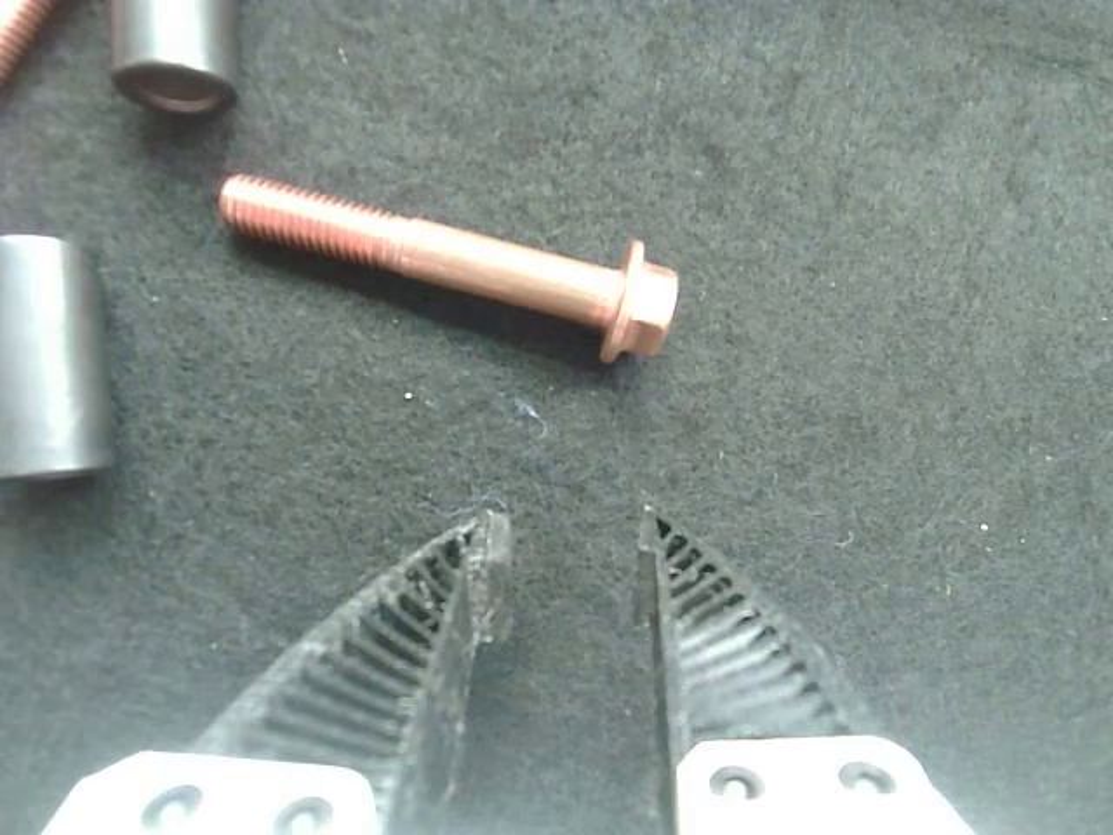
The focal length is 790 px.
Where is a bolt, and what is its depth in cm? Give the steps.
Pixel: (454, 265)
Opposite edges: (270, 241), (673, 309)
Size in pixels = √((673 - 270)² + (309 - 241)²) = 409 px
True size ≈ 7.2 cm
Distance from the camera = focal length · true size / size in pixels = 790 · 7.2 / 409 = 13.9 cm
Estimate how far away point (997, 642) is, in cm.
15.9
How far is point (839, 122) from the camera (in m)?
0.163
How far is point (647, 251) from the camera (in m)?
0.153
